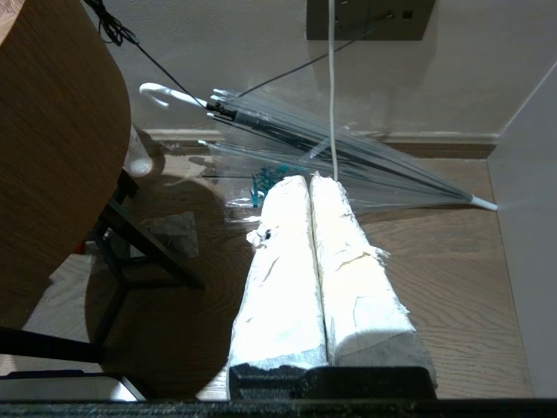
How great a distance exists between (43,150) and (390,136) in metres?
0.676

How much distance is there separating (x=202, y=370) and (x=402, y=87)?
0.605m

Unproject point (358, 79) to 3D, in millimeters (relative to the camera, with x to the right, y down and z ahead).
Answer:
(135, -220, 641)

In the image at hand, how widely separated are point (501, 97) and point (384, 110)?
7.72 inches

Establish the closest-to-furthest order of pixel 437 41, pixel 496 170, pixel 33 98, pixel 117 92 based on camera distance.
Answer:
pixel 33 98
pixel 117 92
pixel 437 41
pixel 496 170

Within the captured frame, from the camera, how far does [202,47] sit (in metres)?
0.599

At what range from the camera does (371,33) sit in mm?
550

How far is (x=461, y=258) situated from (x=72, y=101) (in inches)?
27.50

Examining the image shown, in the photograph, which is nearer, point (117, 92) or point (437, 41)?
point (117, 92)

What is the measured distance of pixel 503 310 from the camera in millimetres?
687

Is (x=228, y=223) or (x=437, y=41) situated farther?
(x=228, y=223)

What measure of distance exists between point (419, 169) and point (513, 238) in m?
0.209

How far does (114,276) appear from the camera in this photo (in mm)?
706

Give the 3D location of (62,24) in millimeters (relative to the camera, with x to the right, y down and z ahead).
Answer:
(-152, -129, 261)

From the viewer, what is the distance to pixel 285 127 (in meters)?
0.670

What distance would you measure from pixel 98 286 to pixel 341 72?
0.599 meters

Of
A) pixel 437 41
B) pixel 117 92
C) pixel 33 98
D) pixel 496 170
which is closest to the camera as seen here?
pixel 33 98

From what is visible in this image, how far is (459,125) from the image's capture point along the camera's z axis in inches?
29.11

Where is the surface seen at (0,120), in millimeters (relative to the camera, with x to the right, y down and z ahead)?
(-163, -52, 218)

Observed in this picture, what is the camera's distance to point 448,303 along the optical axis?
0.699 metres

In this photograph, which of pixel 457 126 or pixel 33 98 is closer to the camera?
pixel 33 98

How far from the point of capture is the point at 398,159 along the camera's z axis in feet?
2.375

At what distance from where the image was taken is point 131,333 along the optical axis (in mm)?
686
